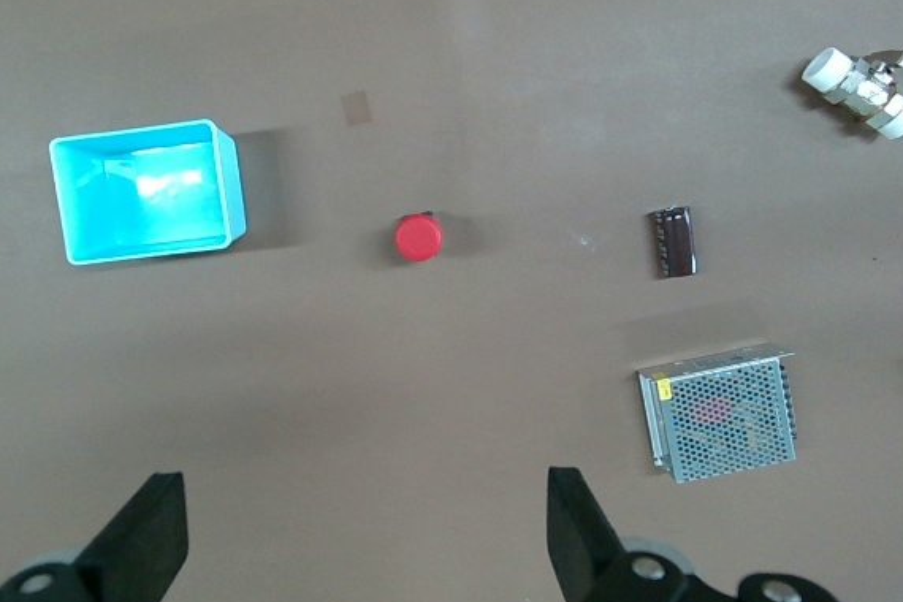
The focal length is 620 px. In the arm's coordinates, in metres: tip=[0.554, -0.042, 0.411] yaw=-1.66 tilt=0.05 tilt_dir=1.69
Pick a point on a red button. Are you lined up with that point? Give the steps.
Red button: pixel (420, 236)
Where the gripper would land: (421, 274)
Offset right in the picture: about 0.002 m
Offset up in the picture: about 0.041 m
Picture right, in the arm's axes = (cos(yaw), sin(yaw)) = (cos(-1.66), sin(-1.66)) = (-0.089, -0.996)
Picture up, in the arm's axes = (-sin(yaw), cos(yaw)) = (0.996, -0.089)
Move = offset right * picture right + offset up * picture up = 0.002 * (-0.089, -0.996) + 0.041 * (0.996, -0.089) = (0.041, -0.006) m
Goal = tip + move = (0.554, -0.042) + (0.041, -0.006) = (0.595, -0.048) m
Length of the move = sqrt(0.041^2 + (-0.006)^2) = 0.041 m
Lined up (within 0.02 m)? 0.041 >= 0.02, so no
